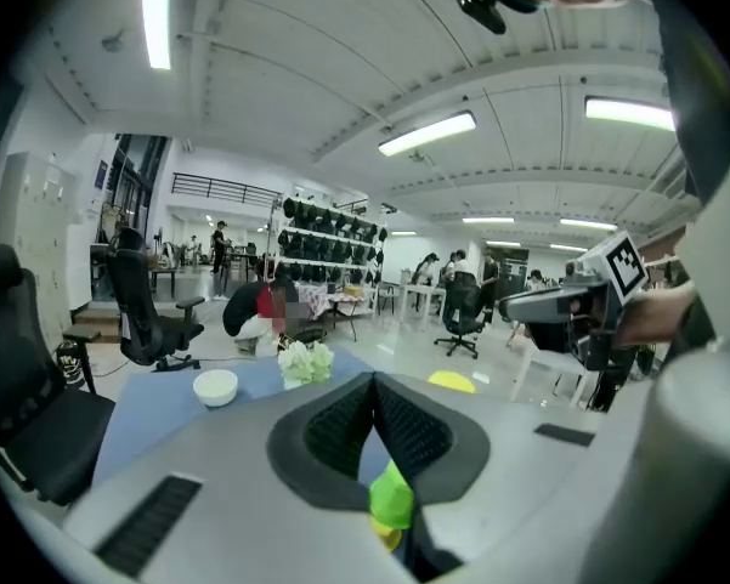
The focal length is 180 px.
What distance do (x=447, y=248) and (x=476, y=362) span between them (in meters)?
3.580

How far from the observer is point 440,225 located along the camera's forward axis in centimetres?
471.2

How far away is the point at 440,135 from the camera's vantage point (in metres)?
1.454

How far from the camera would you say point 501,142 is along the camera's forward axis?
1.591 metres

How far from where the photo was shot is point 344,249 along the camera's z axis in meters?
2.928

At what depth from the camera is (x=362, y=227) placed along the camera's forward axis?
10.415 feet

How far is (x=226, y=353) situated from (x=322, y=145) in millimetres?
3169

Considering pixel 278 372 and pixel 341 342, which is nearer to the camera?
pixel 278 372

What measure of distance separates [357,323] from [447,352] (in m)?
1.572

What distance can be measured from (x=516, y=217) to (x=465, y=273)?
3.008 m

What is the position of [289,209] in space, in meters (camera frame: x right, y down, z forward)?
(-0.986, -1.071, 2.169)

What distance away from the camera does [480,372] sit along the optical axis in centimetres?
191.0

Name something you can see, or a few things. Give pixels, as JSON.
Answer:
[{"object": "green cup", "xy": [391, 499]}]

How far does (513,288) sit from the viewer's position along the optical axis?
4.423m

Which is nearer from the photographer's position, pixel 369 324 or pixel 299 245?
pixel 299 245

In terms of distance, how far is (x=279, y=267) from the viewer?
7.459 ft

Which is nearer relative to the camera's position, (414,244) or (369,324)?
(369,324)

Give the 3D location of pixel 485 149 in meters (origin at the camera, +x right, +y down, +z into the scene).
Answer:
(1.652, -1.949, 1.838)
